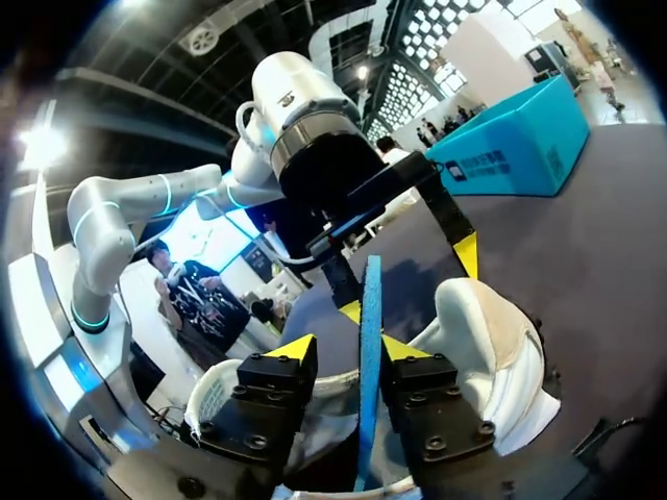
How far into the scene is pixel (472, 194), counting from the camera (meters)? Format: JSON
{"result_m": 0.4}

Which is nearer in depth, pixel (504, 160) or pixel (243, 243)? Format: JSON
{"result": "pixel (504, 160)"}

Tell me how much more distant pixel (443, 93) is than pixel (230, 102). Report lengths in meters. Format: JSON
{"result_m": 1.1}

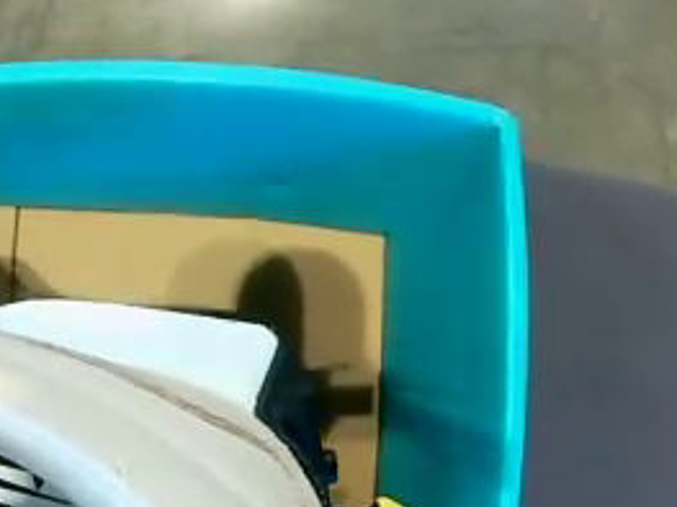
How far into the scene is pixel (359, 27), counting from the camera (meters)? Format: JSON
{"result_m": 1.2}

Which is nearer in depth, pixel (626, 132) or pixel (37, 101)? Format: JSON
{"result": "pixel (37, 101)"}

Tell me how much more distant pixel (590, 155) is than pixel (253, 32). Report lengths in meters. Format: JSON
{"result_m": 0.2}

